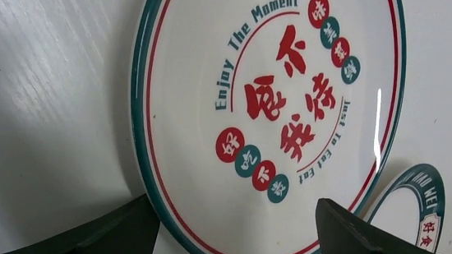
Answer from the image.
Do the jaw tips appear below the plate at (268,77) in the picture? yes
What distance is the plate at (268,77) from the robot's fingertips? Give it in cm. 7.0 centimetres
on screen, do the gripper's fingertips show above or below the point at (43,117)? below
